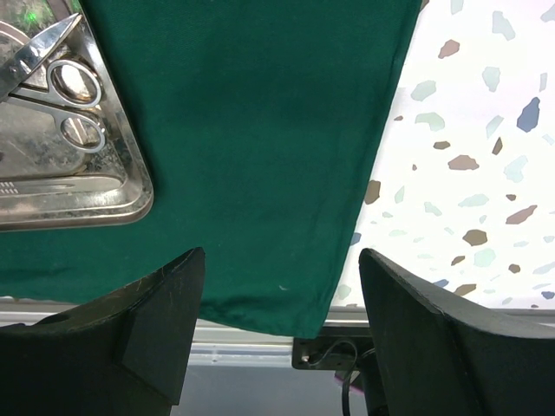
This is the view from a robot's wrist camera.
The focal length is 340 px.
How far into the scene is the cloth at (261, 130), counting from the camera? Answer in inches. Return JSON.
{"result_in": 8}
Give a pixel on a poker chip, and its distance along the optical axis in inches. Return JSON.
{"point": null, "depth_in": null}
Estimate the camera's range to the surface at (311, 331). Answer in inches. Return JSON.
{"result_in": 12}
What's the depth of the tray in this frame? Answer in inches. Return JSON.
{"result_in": 9}
